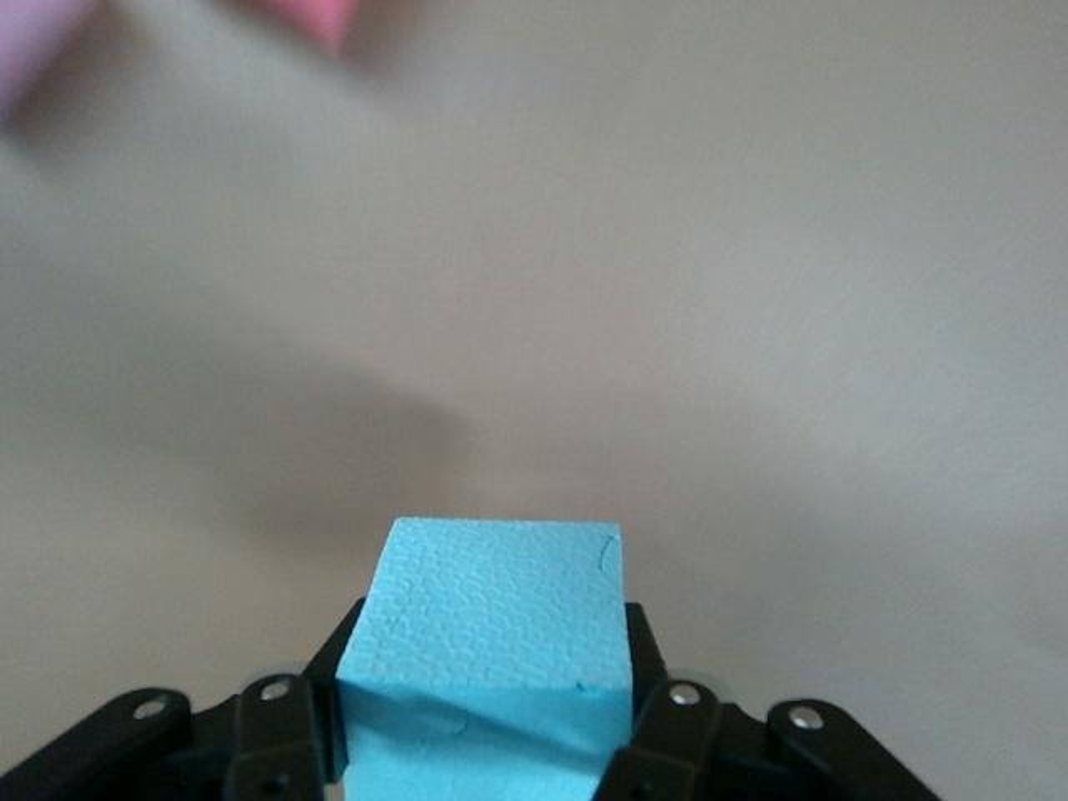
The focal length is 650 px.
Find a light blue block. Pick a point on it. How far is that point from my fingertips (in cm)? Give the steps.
Where the fingertips would meet: pixel (498, 652), depth ≈ 16.4 cm
Light blue block: pixel (484, 671), depth ≈ 12.3 cm
Ahead = object depth − fingertip depth = 12.3 − 16.4 = -4.1 cm
Right of the fingertips ≈ 0.0 cm
Down from the fingertips ≈ -1.2 cm
Distance = √(ahead² + right² + down²) = √((-4.1)² + 0.0² + (-1.2)²) = 4.3 cm
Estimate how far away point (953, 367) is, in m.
0.26
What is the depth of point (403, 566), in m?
0.15
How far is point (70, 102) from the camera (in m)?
0.22
